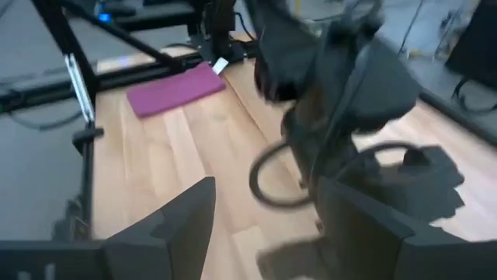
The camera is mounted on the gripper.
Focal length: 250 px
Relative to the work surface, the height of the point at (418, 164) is 23.4cm.
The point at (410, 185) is 23.7cm above the work surface.
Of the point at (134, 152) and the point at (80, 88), the point at (134, 152) is lower.
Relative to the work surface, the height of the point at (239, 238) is 0.0cm.
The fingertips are 28.2cm off the work surface.
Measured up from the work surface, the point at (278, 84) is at 24.6cm.
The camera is 37.4cm above the work surface.
